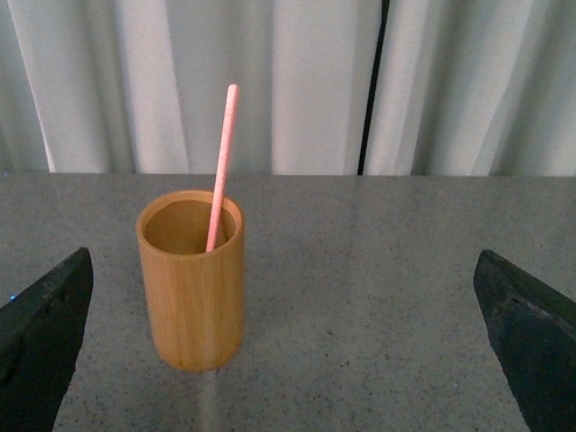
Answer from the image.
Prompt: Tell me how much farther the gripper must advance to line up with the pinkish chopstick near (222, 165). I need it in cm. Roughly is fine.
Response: 24 cm.

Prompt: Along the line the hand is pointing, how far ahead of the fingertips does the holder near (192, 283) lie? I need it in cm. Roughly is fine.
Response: 16 cm.

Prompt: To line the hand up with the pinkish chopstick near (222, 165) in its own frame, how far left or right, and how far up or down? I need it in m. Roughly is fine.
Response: Left 0.02 m, down 0.12 m.

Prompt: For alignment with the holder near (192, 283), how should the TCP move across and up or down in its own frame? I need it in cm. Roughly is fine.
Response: Left 4 cm, down 17 cm.

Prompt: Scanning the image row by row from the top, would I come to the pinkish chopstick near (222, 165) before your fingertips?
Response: Yes.

